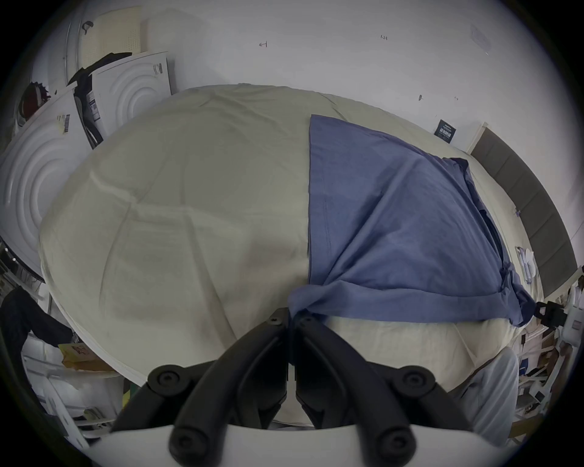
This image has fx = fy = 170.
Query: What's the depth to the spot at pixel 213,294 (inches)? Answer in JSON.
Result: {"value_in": 5.4}
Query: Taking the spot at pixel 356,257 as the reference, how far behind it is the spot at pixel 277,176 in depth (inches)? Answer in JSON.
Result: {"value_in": 2.7}
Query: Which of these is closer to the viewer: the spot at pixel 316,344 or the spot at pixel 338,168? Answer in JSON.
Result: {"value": "spot at pixel 316,344"}
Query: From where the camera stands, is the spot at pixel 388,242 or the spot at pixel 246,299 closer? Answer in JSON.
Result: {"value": "spot at pixel 246,299"}
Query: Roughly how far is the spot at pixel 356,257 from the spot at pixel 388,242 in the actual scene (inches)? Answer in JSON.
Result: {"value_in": 1.8}
